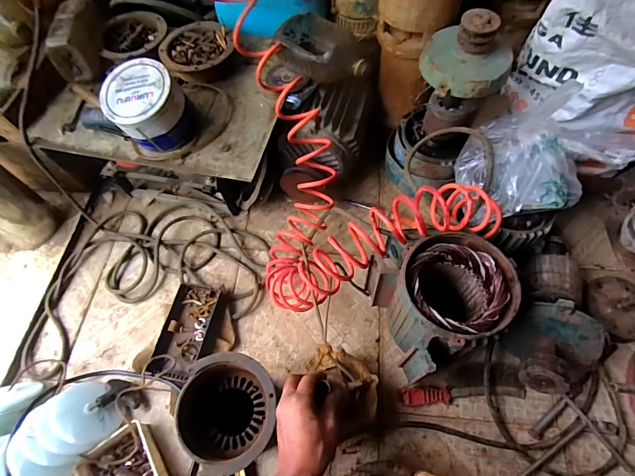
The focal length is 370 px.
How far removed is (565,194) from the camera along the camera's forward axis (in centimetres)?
61.1

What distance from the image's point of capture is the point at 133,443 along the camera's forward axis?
2.059 feet

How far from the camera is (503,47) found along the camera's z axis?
23.96 inches

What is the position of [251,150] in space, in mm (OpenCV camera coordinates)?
(-119, -158, 658)

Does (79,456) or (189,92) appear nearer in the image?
(79,456)

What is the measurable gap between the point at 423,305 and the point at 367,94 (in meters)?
0.504

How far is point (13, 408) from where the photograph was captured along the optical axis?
617 millimetres

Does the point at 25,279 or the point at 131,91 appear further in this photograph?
the point at 25,279

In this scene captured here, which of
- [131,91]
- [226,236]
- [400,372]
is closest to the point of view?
[131,91]

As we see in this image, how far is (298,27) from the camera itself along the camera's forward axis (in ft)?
2.485

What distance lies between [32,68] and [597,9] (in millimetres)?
948

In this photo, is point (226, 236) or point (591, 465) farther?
point (226, 236)

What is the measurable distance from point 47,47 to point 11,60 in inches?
3.82

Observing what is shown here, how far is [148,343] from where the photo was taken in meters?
0.723

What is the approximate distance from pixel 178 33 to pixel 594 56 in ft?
2.527

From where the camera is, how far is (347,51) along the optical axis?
2.116 ft

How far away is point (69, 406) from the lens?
606mm

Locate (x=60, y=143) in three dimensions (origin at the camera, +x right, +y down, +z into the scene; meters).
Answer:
(-0.478, -0.176, 0.677)

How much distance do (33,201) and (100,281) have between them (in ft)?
0.831

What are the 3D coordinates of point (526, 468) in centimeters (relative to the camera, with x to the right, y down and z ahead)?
(33.9, 37.4, 59.7)

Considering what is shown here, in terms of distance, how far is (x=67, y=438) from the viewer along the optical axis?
58.6 cm

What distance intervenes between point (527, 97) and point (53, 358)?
108.2cm

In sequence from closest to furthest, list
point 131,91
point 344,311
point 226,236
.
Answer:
point 131,91 < point 344,311 < point 226,236
